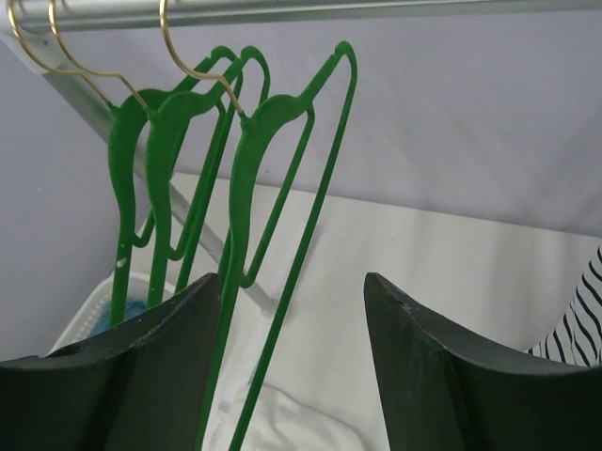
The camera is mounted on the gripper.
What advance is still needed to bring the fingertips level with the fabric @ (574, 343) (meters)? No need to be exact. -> 0.09
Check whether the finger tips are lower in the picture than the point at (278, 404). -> no
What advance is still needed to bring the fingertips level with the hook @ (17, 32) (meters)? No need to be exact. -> 0.14
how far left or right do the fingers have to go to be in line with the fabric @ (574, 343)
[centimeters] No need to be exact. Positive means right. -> +32
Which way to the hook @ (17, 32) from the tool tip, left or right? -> left
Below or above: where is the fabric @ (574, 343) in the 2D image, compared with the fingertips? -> below
